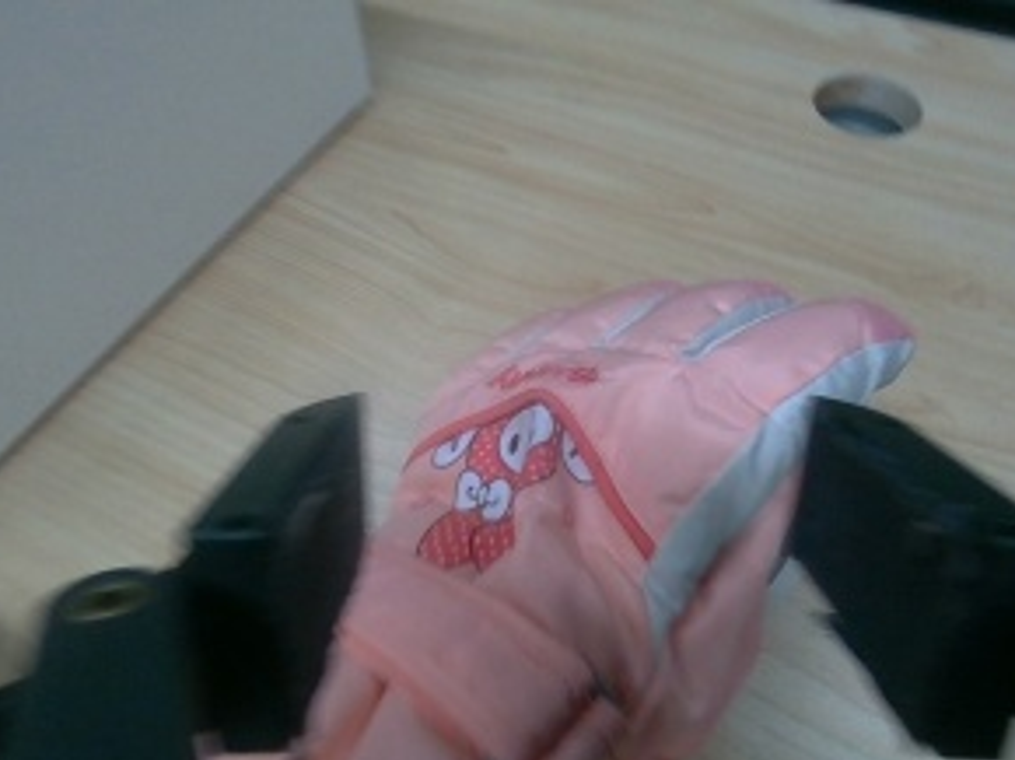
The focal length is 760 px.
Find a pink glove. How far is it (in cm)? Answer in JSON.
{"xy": [551, 621], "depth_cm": 13.2}
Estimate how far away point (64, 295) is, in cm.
25.9
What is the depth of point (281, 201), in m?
0.335
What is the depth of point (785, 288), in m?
0.298
